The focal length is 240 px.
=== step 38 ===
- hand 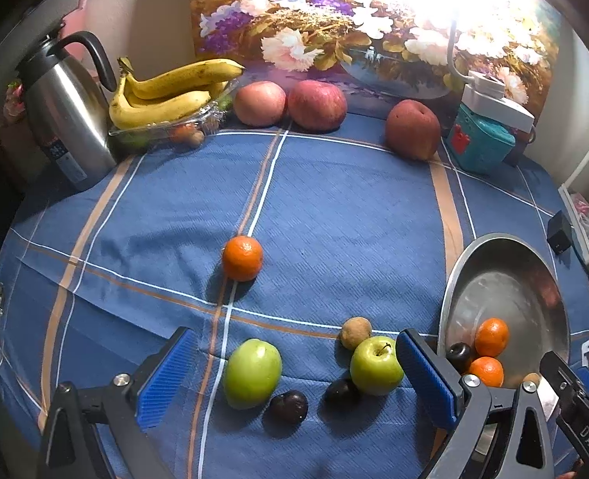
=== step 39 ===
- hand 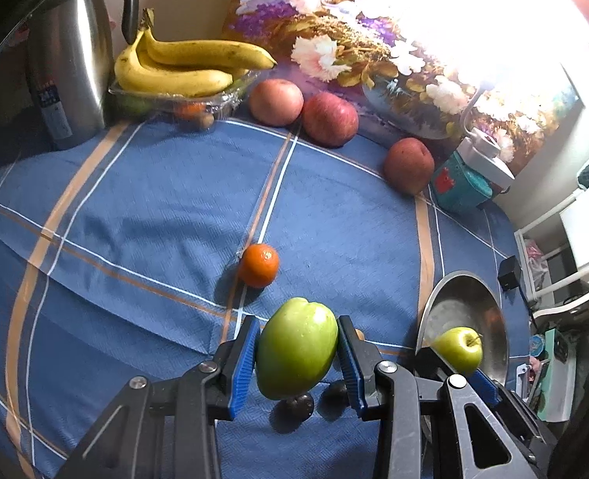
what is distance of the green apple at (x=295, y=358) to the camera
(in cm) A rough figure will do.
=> 9 centimetres, roughly.
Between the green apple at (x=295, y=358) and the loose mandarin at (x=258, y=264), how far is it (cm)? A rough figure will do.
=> About 10 centimetres apart.
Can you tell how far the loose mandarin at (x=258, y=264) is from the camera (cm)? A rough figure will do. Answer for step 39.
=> Estimated at 18 centimetres.
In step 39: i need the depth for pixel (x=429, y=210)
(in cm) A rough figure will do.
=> Estimated at 33 centimetres.
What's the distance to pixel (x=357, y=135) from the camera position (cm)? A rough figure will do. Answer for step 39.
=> 36 centimetres.
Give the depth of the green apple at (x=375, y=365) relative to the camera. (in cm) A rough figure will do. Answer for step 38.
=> Close to 13 centimetres.
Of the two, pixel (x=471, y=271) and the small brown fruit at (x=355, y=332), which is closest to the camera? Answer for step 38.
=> The small brown fruit at (x=355, y=332), it seems.
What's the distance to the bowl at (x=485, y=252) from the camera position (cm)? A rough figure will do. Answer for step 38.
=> Maybe 19 centimetres.
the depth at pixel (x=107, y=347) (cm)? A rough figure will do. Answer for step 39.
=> About 14 centimetres.
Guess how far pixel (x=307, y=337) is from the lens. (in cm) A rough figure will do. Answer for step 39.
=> It's 10 centimetres away.
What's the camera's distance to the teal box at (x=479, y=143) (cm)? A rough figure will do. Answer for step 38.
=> I'd estimate 23 centimetres.
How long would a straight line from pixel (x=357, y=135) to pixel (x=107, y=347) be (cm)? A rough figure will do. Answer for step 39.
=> 42 centimetres
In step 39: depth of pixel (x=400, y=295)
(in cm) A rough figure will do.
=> It's about 24 centimetres away.
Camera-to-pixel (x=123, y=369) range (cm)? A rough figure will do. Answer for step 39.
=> About 14 centimetres.
